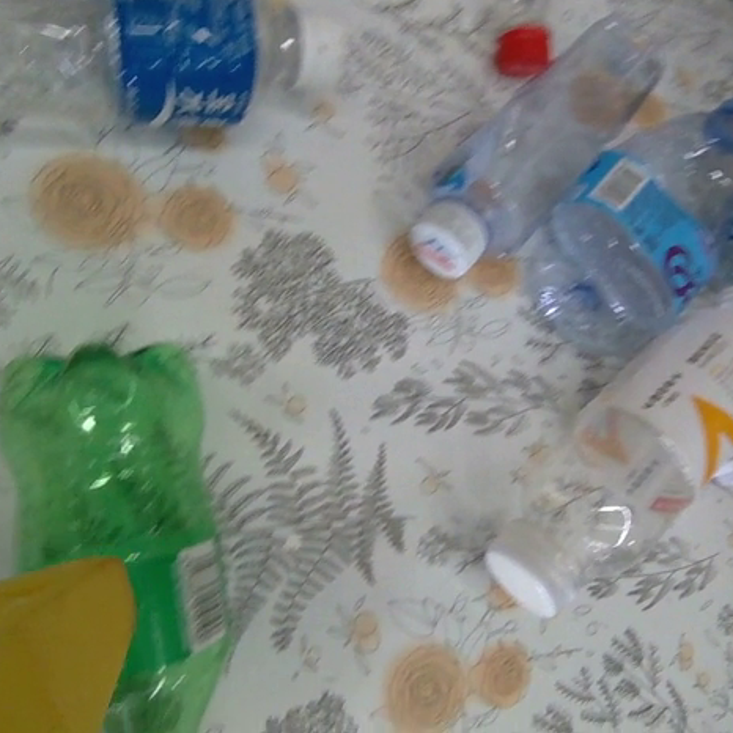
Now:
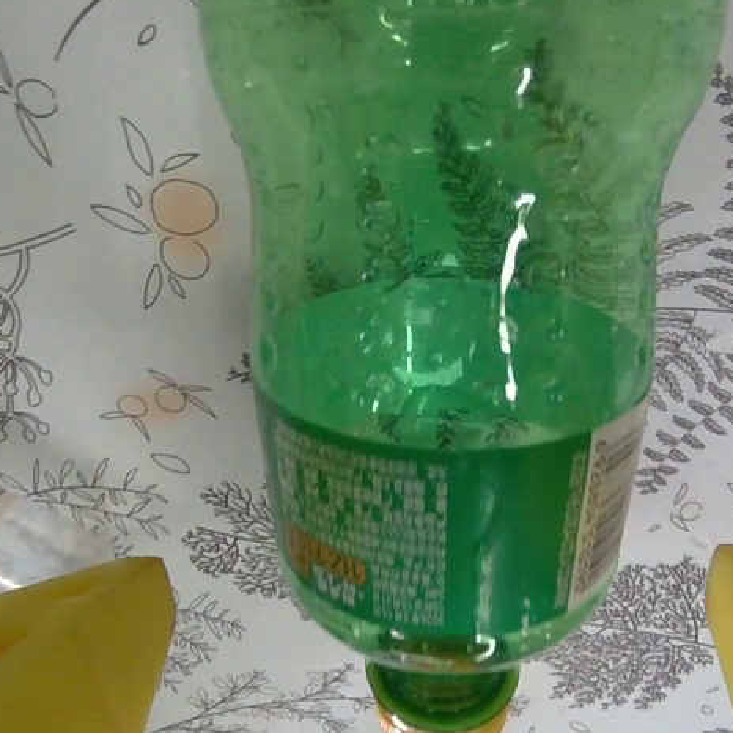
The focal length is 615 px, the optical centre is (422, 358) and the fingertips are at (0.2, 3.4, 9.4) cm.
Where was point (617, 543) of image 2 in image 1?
[218, 625]
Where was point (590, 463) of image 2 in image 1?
[182, 564]
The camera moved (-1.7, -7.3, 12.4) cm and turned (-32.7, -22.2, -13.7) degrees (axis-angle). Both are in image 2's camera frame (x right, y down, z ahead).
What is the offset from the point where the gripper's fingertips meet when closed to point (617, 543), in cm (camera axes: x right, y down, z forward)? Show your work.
Match in image 1: (218, 625)
Lens distortion: small
Without the rotation = (218, 625) rotated by (32.7, 22.2, 13.7) degrees = (461, 231)
Shift in y = 231 − 543 = -312 px
Pixels from centre = 231 − 358 = -127 px
Depth = (focal length × move down − pixels from centre × move ahead) ÷ shift = (615 × (-7.3) − (-127) × 12.4) ÷ (-312) = (-4489.5 − (-1574.8)) ÷ (-312) = -2914.7 ÷ (-312) = 9.3 cm
Right of the camera = (x − centre x) × depth ÷ focal length = (617 − 422) × 9.3 ÷ 615 = 2.9 cm
Down from the camera = (y − centre y) × depth ÷ focal length = (543 − 358) × 9.3 ÷ 615 = 2.8 cm
Offset = (right, down, depth) − fingertips = (2.9, 2.8, 9.3) − (0.2, 3.4, 9.4) = (2.7, -0.6, -0.1) cm
Between the fingers? maybe
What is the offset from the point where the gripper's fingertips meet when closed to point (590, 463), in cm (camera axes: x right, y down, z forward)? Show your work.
Match in image 1: (182, 564)
Lens distortion: small
Without the rotation = (182, 564) rotated by (32.7, 22.2, 13.7) degrees = (439, 169)
Shift in y = 169 − 463 = -294 px
Pixels from centre = 169 − 358 = -189 px
Depth = (focal length × move down − pixels from centre × move ahead) ÷ shift = (615 × (-7.3) − (-189) × 12.4) ÷ (-294) = (-4489.5 − (-2343.6)) ÷ (-294) = -2145.9 ÷ (-294) = 7.3 cm
Right of the camera = (x − centre x) × depth ÷ focal length = (590 − 422) × 7.3 ÷ 615 = 2.0 cm
Down from the camera = (y − centre y) × depth ÷ focal length = (463 − 358) × 7.3 ÷ 615 = 1.2 cm
Offset = (right, down, depth) − fingertips = (2.0, 1.2, 7.3) − (0.2, 3.4, 9.4) = (1.8, -2.2, -2.1) cm
Between the fingers? no
